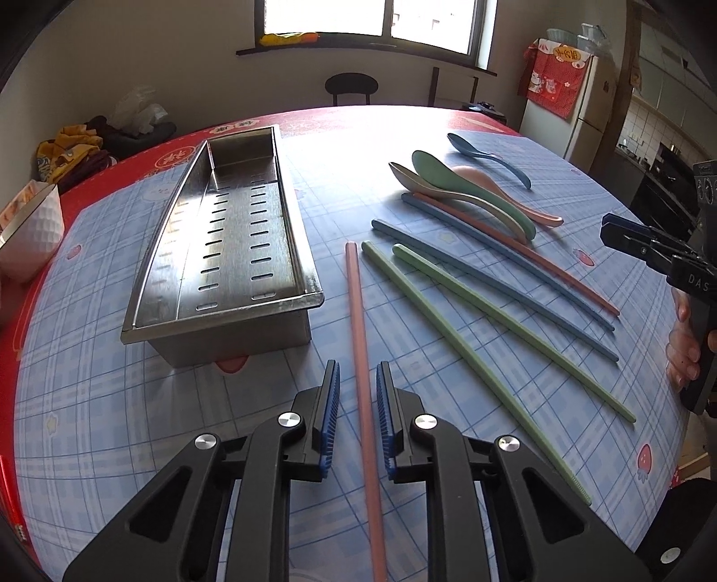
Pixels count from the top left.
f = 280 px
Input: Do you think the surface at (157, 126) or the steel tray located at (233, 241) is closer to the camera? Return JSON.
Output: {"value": "steel tray located at (233, 241)"}
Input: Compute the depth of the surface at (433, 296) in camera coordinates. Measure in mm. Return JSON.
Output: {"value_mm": 168}
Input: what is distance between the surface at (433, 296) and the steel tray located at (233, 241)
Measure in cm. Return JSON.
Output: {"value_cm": 15}
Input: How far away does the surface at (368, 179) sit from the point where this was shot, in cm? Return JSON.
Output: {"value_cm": 26}
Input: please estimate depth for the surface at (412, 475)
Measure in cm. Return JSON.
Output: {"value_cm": 6}
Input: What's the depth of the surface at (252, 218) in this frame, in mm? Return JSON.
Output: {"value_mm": 211}
